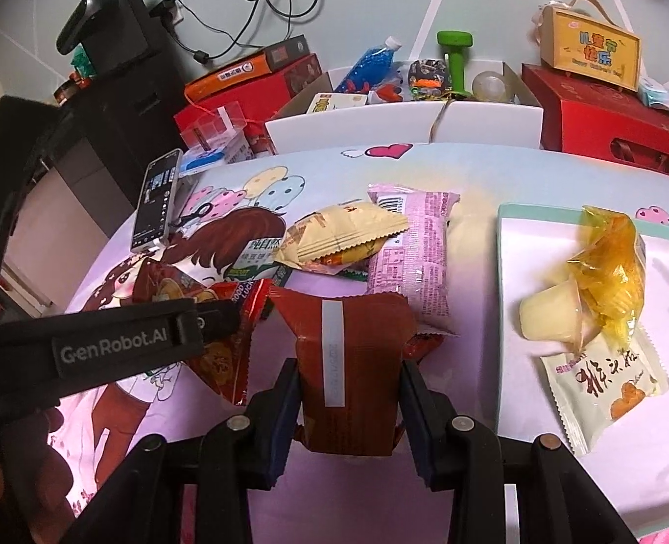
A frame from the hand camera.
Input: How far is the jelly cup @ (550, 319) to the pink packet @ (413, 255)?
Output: 0.090 metres
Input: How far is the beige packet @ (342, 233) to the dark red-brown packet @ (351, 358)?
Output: 0.079 metres
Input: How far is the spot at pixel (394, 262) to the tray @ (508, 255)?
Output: 0.101 metres
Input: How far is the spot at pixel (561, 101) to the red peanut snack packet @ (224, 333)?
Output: 0.476 metres
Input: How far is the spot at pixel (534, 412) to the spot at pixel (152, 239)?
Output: 0.437 metres
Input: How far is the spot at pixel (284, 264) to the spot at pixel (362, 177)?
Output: 0.137 metres
